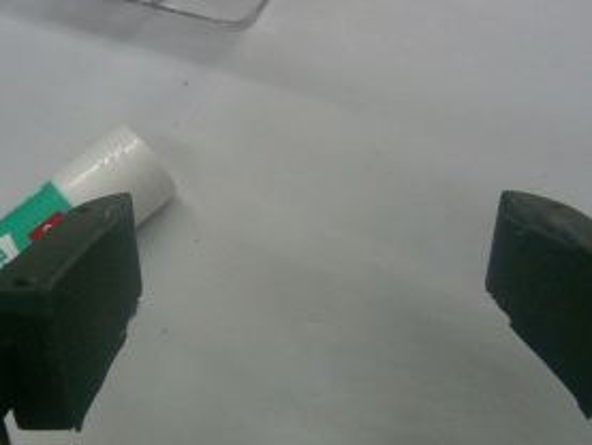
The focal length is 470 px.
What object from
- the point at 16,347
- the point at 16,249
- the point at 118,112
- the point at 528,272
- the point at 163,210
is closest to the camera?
the point at 16,347

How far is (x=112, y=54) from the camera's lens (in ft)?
0.593

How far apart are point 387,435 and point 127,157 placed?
9.9cm

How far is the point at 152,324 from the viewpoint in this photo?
0.129 metres

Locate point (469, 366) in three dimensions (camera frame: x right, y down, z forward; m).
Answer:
(0.043, 0.036, 0.117)

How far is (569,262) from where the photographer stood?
77mm

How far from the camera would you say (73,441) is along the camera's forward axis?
116 mm

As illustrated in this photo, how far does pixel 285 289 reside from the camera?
13.1 centimetres

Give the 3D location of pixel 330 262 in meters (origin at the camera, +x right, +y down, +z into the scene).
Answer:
(0.010, 0.011, 0.133)

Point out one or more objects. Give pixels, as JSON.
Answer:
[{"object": "glue stick", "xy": [22, 232]}]

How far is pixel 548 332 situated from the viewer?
8.3cm

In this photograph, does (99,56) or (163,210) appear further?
(99,56)

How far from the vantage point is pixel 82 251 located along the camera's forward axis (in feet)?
0.242

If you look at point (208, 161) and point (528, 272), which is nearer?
point (528, 272)

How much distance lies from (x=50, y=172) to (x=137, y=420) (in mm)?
90

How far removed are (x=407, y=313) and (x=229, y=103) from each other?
93 mm

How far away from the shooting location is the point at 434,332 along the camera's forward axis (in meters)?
0.122

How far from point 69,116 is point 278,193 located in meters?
0.086
